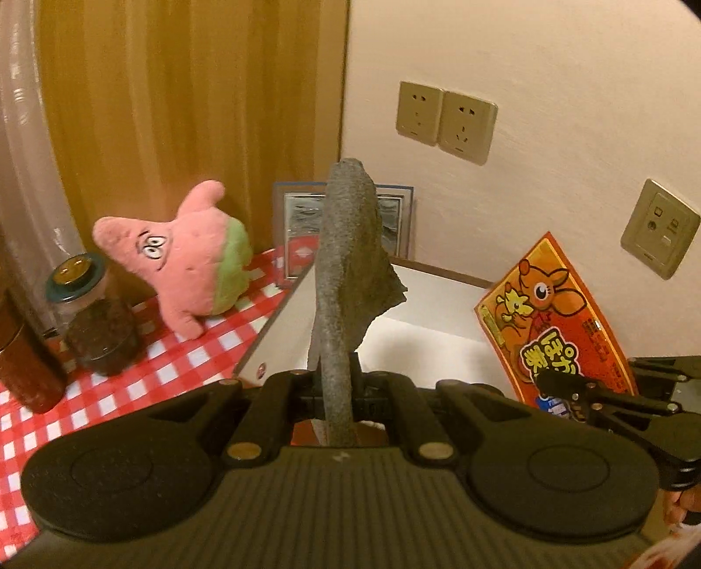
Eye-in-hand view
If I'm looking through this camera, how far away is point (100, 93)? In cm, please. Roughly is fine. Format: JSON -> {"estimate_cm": 29}
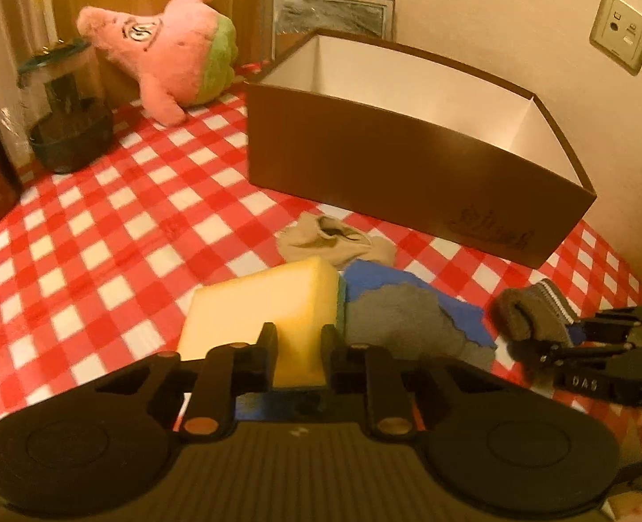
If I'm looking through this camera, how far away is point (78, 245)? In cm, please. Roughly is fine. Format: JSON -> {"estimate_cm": 26}
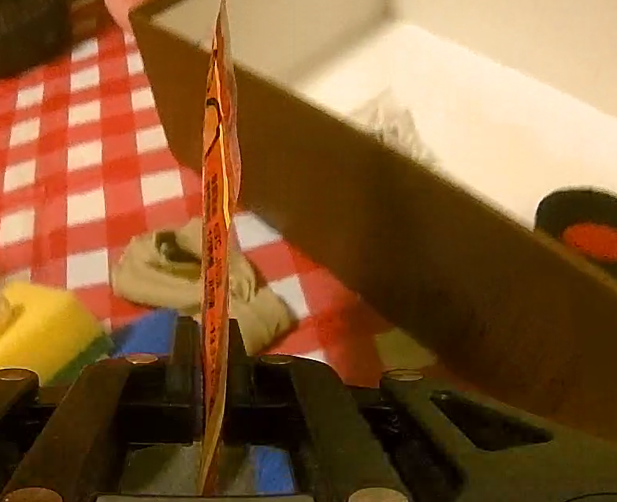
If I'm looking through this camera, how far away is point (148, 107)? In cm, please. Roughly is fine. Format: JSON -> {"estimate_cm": 44}
